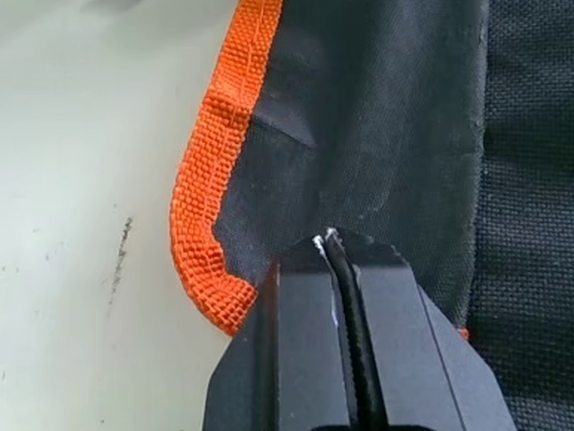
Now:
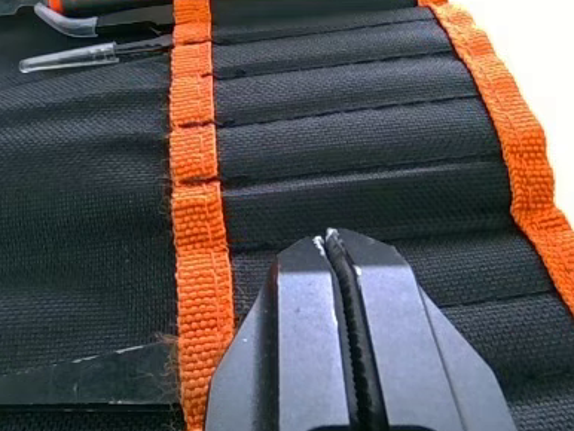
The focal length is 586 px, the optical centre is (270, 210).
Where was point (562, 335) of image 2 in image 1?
out of view
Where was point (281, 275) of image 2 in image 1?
on the gripper
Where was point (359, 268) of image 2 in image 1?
on the gripper
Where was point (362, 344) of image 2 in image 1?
on the gripper
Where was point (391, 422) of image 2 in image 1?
on the gripper
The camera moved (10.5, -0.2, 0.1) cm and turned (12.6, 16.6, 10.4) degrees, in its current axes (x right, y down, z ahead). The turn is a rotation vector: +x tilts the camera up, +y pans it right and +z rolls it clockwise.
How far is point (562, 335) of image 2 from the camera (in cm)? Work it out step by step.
Same point in image 1: out of view, so can't triangulate
Estimated depth ≈ 9.7 cm
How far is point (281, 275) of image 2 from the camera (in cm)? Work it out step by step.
Same point in image 1: it moves with the camera, so can't triangulate
Estimated depth ≈ 7.7 cm
